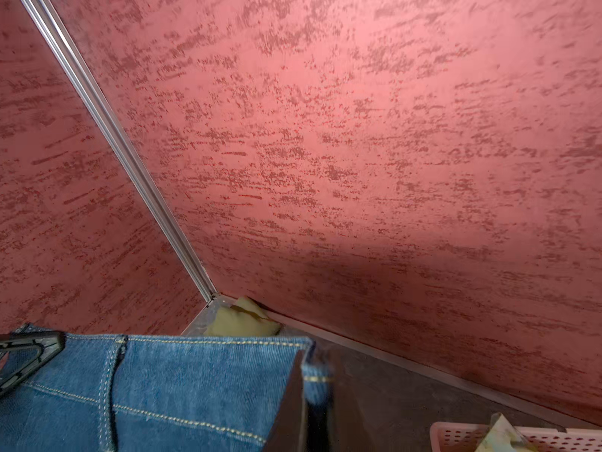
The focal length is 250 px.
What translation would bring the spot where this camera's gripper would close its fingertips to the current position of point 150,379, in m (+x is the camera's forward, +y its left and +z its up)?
(0.079, 0.105, -0.046)

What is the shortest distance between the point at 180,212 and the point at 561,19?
0.765m

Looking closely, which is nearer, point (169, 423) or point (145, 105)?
point (169, 423)

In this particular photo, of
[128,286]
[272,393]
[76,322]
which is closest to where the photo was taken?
[272,393]

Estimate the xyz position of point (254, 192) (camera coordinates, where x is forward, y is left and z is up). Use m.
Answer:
(0.513, 0.093, 0.063)

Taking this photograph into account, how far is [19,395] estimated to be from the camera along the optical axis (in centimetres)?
21.3

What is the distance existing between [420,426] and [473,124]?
1.653ft

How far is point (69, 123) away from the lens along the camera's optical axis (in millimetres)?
567

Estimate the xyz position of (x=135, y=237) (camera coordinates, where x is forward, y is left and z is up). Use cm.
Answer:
(70.8, 44.8, -2.8)

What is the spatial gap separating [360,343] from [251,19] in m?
0.639

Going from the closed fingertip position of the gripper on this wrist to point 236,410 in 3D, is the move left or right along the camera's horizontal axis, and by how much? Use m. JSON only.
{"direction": "left", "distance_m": 0.041}

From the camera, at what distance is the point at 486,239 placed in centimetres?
33.3

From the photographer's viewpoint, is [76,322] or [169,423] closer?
[169,423]

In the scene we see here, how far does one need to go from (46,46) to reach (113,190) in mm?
286

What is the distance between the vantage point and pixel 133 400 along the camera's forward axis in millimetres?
177

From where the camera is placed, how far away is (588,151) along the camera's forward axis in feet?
0.775

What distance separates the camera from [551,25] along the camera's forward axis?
0.666 feet

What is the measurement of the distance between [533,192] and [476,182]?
5.7cm

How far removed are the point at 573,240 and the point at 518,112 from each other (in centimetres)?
16.5

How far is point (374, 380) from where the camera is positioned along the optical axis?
0.556 m

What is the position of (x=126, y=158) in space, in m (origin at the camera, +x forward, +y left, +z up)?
(0.639, 0.428, 0.156)

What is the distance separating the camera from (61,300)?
1.940 ft

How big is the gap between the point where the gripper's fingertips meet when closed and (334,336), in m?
0.613

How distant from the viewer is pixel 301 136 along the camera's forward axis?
15.04 inches

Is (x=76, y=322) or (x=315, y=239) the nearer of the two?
(x=315, y=239)

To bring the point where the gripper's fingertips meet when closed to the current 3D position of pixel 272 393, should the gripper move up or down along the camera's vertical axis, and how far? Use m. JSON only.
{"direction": "down", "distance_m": 0.038}

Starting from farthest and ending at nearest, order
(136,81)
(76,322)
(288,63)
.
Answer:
(76,322) > (136,81) > (288,63)
